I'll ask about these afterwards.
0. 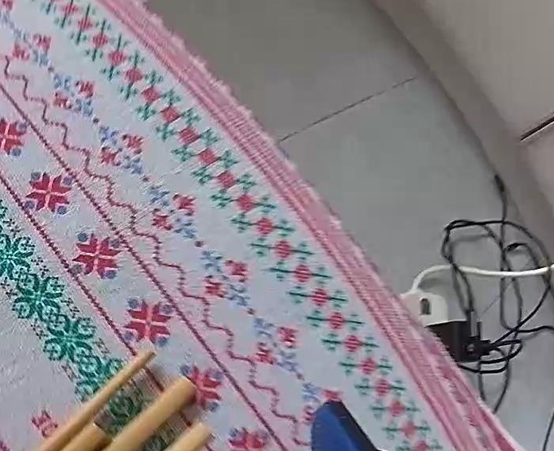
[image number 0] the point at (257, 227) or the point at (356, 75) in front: the point at (257, 227)
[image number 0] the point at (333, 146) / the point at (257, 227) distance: 38.0 cm
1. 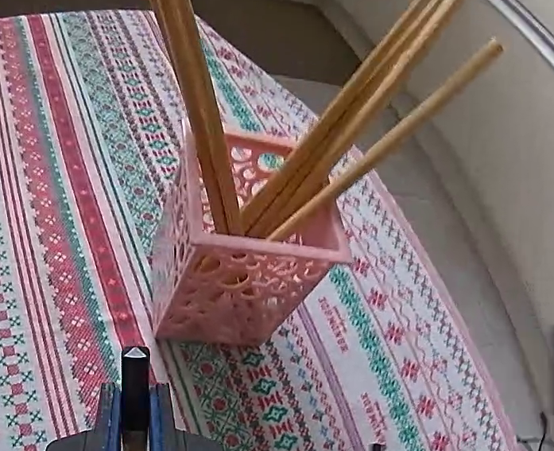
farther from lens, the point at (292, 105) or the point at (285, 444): the point at (292, 105)
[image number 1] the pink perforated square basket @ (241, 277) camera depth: 22.2 cm
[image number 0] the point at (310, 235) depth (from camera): 19.1 cm
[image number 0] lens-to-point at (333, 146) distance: 54.6 cm
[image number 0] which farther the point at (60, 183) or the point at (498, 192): the point at (498, 192)
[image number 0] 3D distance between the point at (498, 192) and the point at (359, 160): 24.0 cm
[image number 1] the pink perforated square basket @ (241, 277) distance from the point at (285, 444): 10.7 cm
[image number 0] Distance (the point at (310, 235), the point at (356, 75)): 46.1 cm
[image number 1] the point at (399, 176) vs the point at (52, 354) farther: the point at (399, 176)
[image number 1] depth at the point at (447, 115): 93.8 cm
